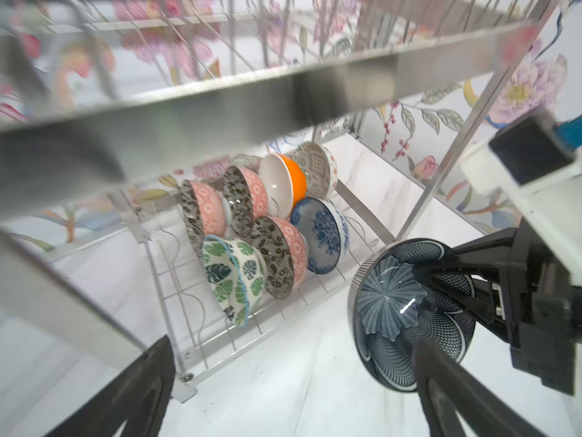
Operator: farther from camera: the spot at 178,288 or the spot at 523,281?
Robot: the spot at 178,288
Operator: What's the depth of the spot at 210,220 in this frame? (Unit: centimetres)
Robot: ~34.9 cm
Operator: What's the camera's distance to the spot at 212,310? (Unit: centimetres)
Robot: ~39.1 cm
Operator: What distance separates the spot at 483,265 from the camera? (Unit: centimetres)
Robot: ~17.3 cm
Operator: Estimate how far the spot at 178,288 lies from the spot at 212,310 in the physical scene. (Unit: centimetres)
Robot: ~7.0 cm
